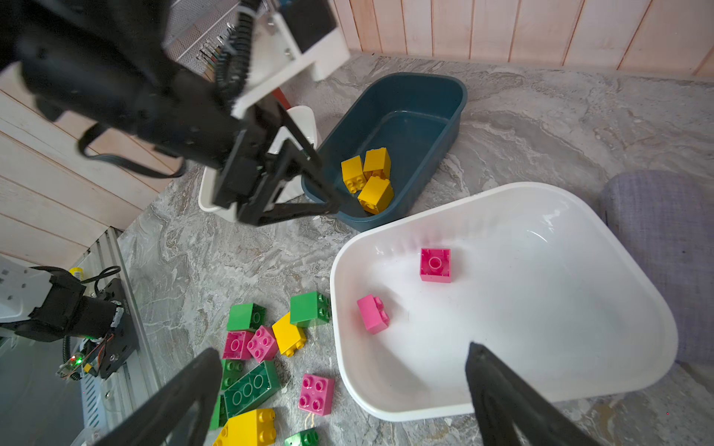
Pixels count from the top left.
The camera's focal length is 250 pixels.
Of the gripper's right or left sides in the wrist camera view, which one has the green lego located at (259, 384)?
left
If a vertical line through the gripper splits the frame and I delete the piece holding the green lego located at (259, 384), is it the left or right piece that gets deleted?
left
